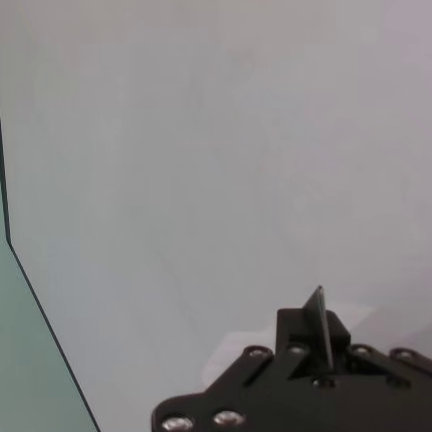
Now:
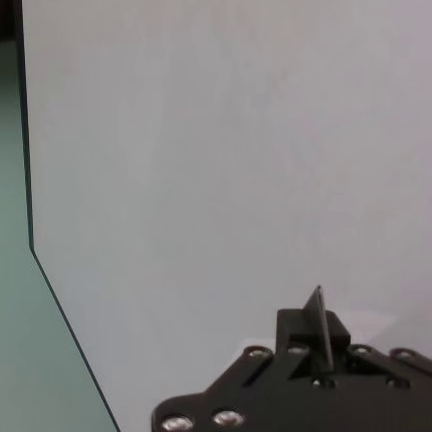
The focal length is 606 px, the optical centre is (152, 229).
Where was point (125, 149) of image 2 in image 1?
[91, 134]
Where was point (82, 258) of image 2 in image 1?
[57, 250]
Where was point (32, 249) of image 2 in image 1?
[9, 242]
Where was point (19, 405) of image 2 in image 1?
[2, 400]
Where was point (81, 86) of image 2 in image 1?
[47, 69]
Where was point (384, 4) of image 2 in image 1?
out of view
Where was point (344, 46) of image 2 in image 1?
[307, 11]
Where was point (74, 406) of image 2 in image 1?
[58, 400]
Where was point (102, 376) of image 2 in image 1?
[81, 371]
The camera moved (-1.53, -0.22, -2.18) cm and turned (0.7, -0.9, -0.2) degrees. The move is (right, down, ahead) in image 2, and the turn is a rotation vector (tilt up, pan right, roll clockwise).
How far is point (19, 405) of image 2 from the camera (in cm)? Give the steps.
Same point in image 1: (2, 400)
Lens distortion: small
Without the rotation = (2, 400) rotated by (-0.7, 0.9, 0.2) degrees = (11, 407)
Shift in x = 11 - 19 = -8 px, too small to triangulate
Depth ≈ 153.2 cm
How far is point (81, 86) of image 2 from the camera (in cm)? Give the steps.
Same point in image 1: (47, 69)
Lens distortion: small
Without the rotation = (47, 69) rotated by (-0.7, 0.9, 0.2) degrees = (58, 77)
Shift in x = 58 - 81 = -23 px
Pixels from centre = 58 - 152 = -94 px
Depth = (focal length · move right - pixels from centre · move ahead) / shift = (606 · (-1.53) - (-94) · (-2.18)) / (-23) = (-927.18 - 204.92) / (-23) = -1132.1 / (-23) = 49.2 cm
